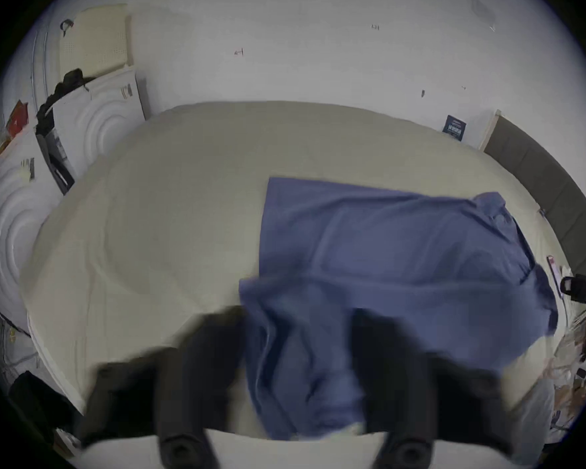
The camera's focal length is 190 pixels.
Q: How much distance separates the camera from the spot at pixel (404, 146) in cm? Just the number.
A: 46.7
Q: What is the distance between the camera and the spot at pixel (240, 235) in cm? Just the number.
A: 23.7
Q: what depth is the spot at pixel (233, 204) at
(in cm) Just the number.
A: 27.1
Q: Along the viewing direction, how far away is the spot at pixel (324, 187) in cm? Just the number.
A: 28.8
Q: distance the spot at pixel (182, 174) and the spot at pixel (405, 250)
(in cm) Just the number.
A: 40.4
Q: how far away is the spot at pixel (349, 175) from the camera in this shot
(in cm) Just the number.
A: 32.8
